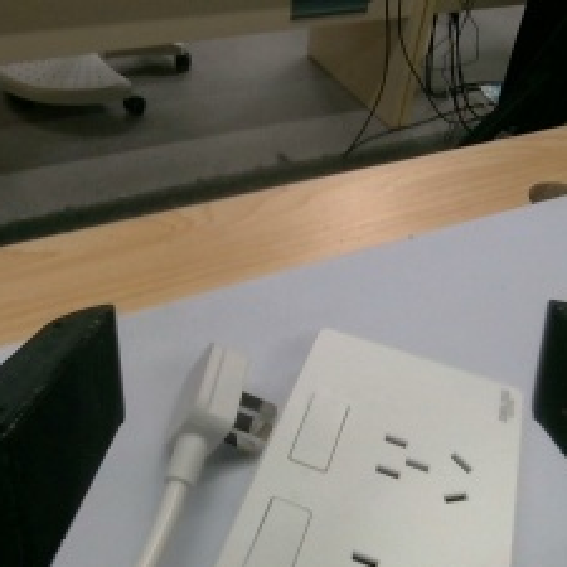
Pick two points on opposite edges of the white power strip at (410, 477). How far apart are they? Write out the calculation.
True size ≈ 8.6 cm
Edges: (260, 466), (514, 486)
Size in the image = sqrt((514 - 260)^2 + (486 - 466)^2) = 255 px
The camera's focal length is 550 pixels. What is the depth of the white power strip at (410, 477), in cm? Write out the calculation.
Distance from the camera = focal length * true size / size in the image = 550 * 8.6 / 255 = 18.5 cm
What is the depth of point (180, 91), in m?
1.748
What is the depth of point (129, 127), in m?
1.579
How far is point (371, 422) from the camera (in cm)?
19.9
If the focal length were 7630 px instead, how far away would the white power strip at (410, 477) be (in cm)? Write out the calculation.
Distance from the camera = focal length * true size / size in the image = 7630 * 8.6 / 255 = 257.3 cm
